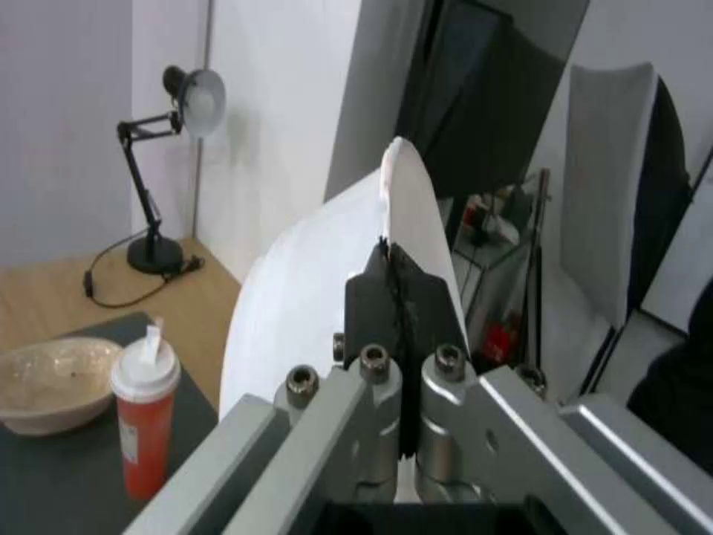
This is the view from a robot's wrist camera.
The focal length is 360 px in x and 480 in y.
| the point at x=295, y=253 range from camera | 17.5 centimetres |
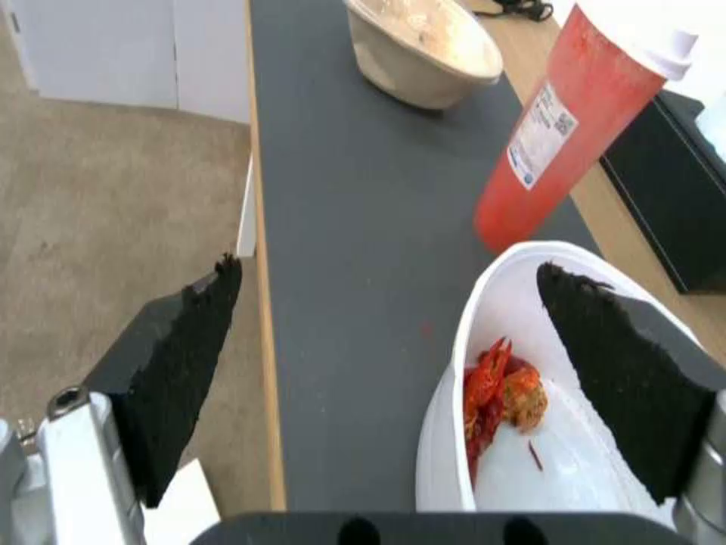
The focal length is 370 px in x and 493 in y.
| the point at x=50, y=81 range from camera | 115.7 centimetres |
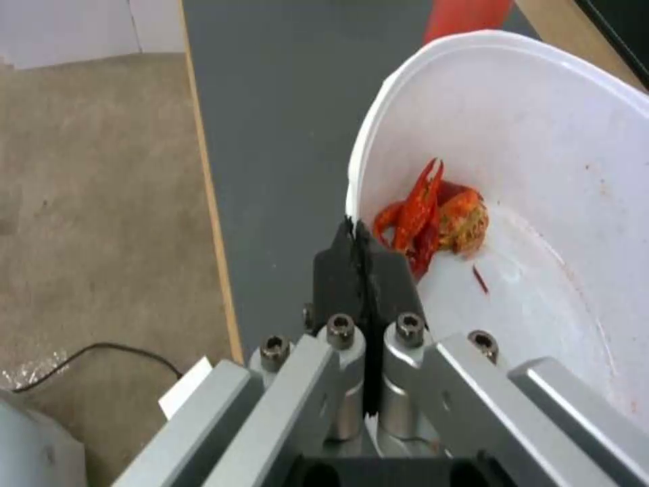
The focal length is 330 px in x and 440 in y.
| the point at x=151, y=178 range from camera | 104.4 centimetres |
